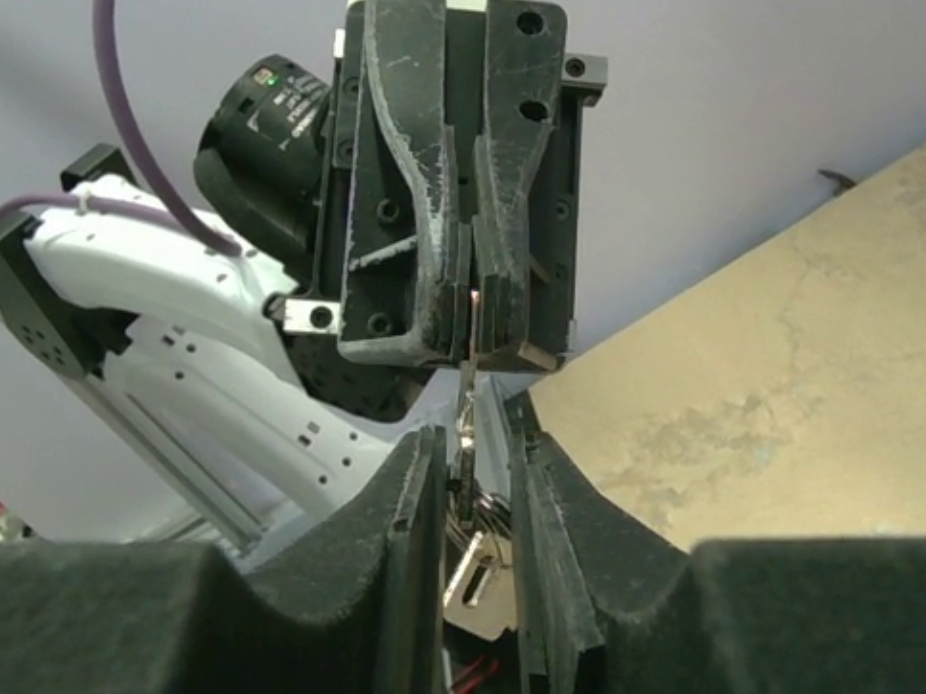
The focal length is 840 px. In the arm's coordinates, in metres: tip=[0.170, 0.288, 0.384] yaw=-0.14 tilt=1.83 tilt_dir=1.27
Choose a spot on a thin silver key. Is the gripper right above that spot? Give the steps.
Thin silver key: at (474, 336)
Going straight down, the gripper lands at: (481, 408)
Error right in the picture: about 0.005 m
Error up in the picture: about 0.004 m
Picture right, in the arm's axes = (cos(yaw), sin(yaw)) = (cos(-0.14), sin(-0.14)) = (0.990, -0.140)
Picture up, in the arm's axes = (-sin(yaw), cos(yaw)) = (0.140, 0.990)
Move = error right * picture right + error up * picture up = 0.005 * (0.990, -0.140) + 0.004 * (0.140, 0.990) = (0.006, 0.003) m
Goal = tip + move = (0.170, 0.288) + (0.006, 0.003) = (0.176, 0.291) m
Length of the move = sqrt(0.006^2 + 0.003^2) = 0.007 m
Lined up (within 0.02 m)? 0.007 < 0.02, so yes
